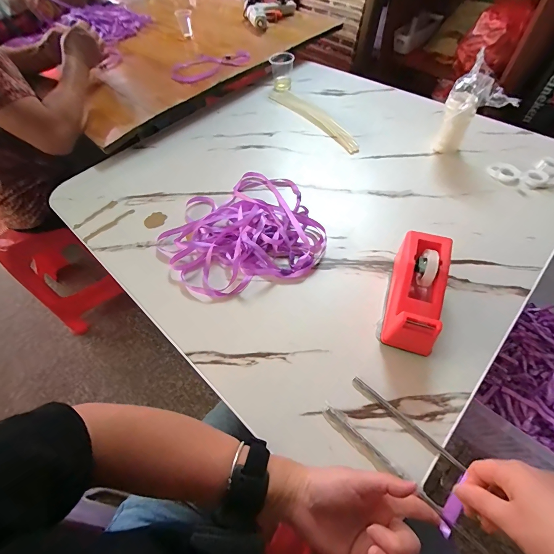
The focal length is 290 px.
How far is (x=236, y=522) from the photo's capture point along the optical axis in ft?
0.89

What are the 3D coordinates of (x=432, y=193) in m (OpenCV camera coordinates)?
(0.290, -0.156, 0.543)

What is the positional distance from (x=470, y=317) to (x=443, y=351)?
70 millimetres

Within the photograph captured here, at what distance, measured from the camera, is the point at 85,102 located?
70.8 cm

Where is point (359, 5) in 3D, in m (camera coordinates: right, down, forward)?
(0.417, -1.369, 1.470)

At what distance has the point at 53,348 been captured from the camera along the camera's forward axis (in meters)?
1.24

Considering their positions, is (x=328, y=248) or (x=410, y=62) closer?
(x=328, y=248)

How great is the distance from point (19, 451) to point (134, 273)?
358 millimetres

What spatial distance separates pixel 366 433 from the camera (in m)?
0.33

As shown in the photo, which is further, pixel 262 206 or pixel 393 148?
pixel 393 148

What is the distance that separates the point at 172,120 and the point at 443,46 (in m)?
1.71

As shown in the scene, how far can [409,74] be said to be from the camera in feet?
5.31

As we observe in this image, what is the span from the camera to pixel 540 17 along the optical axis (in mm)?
1075

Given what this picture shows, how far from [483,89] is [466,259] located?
30.8cm

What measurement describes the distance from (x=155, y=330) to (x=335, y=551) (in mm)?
1069

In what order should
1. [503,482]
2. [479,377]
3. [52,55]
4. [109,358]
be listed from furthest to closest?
[109,358] > [52,55] > [479,377] > [503,482]

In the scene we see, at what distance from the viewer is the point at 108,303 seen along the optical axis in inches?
49.46

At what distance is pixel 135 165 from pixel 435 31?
1.87 meters

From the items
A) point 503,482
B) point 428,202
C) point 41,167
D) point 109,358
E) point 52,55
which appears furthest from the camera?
point 109,358

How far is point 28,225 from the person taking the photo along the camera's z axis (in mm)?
833

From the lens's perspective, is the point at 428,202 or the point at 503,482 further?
the point at 428,202

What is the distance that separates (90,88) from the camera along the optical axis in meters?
0.72

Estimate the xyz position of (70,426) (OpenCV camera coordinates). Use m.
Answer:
(-0.172, 0.125, 0.242)
